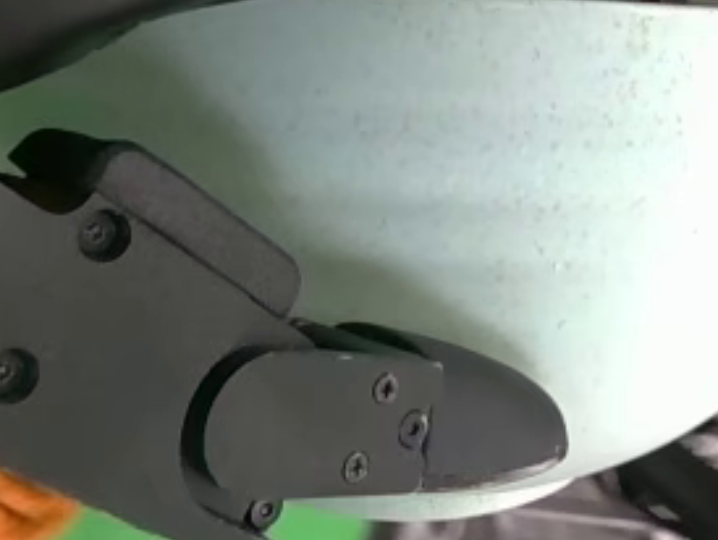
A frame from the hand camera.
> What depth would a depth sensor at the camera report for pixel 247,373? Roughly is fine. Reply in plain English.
Looks like 4 inches.
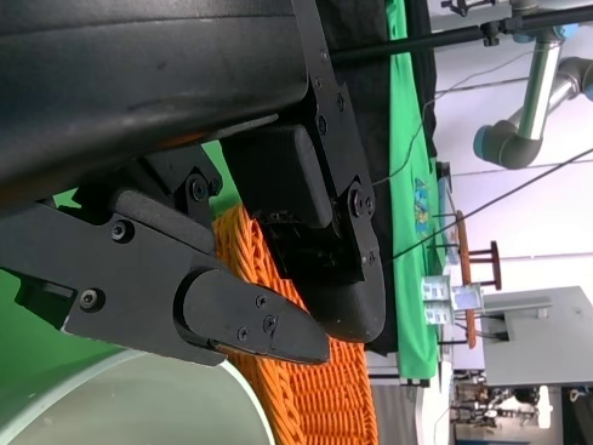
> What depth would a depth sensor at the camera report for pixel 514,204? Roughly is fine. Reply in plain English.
Looks like 75 inches.
